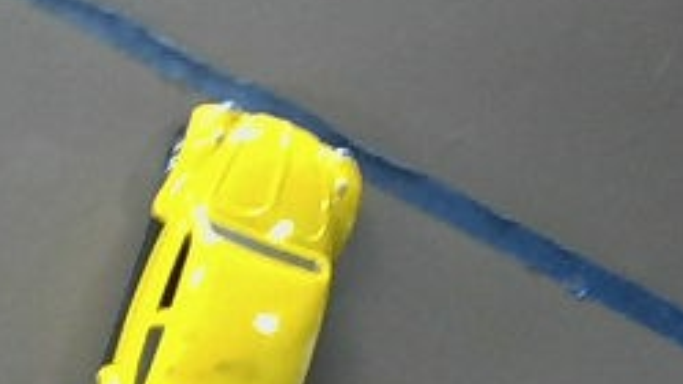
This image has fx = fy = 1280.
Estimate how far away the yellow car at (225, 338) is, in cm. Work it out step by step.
Actual size ~ 4.5 cm
Opposite edges: (127, 306), (307, 365)
Size in pixels = sqrt((307 - 127)**2 + (365 - 306)**2) = 189 px
Distance from the camera = focal length * actual size / size in pixels = 1280 * 4.5 / 189 = 30.5 cm
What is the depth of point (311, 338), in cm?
29.6
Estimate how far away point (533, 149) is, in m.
0.355
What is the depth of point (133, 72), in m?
0.326
